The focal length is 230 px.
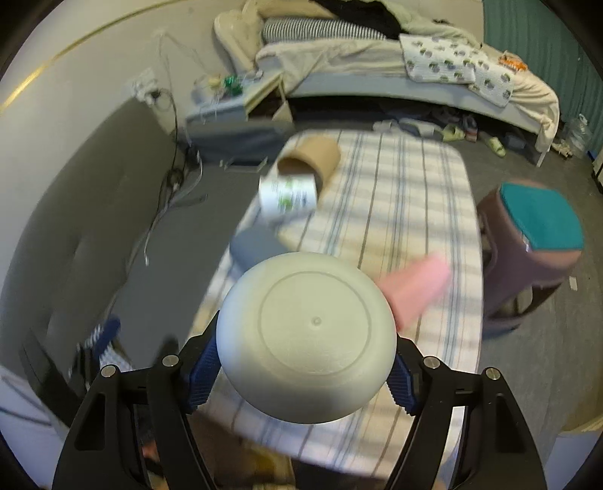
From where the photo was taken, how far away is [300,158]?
0.353 m

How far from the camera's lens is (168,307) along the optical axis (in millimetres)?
576

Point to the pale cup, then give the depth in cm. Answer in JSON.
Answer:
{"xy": [307, 341], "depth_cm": 8.0}

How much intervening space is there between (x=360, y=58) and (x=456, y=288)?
1.294 meters

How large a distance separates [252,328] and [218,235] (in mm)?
632

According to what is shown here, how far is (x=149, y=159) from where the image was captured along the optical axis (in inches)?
27.92

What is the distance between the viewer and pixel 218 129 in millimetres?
760

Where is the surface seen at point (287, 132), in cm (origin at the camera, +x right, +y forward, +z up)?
(-4.6, 70.1, 40.2)

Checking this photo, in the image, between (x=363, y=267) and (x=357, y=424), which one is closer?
(x=357, y=424)

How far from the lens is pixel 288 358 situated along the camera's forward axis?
0.076 metres

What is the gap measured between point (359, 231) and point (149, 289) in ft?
2.136

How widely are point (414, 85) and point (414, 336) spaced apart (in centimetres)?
131.3

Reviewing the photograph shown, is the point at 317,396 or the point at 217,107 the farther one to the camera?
the point at 217,107

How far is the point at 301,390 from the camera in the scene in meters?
0.071

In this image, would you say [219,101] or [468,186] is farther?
[219,101]

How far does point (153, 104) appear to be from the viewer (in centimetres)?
73.5

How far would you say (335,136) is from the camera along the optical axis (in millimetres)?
472

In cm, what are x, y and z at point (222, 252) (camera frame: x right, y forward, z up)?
(-22.3, 63.2, 0.3)
